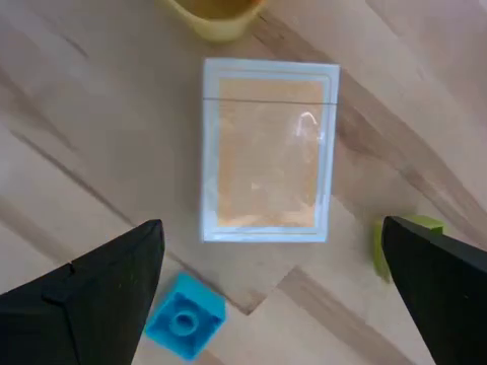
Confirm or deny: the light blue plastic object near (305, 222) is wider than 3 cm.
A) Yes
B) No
A) Yes
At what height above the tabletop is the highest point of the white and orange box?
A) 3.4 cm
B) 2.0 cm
B) 2.0 cm
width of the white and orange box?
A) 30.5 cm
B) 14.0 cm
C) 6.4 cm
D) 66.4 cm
C) 6.4 cm
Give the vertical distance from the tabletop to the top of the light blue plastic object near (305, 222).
2.0 cm
